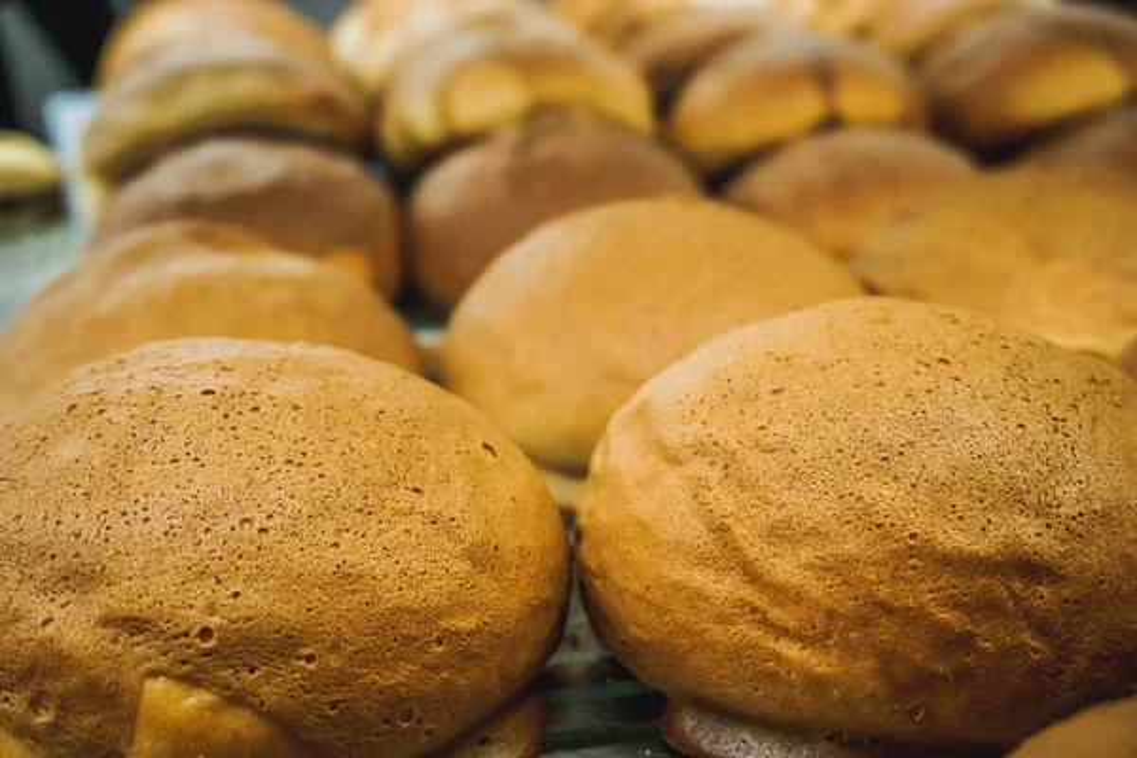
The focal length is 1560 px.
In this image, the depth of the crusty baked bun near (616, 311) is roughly 398 millimeters.
